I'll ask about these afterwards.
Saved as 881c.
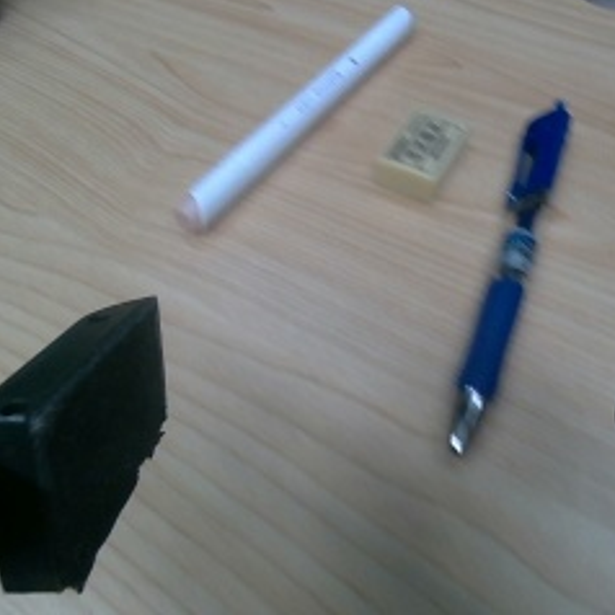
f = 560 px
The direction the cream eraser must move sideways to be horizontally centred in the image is left.
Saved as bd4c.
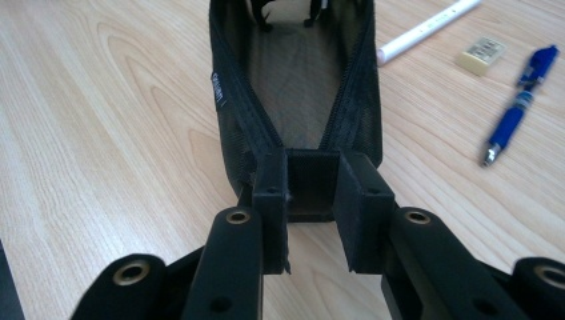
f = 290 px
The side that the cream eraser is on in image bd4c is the right.
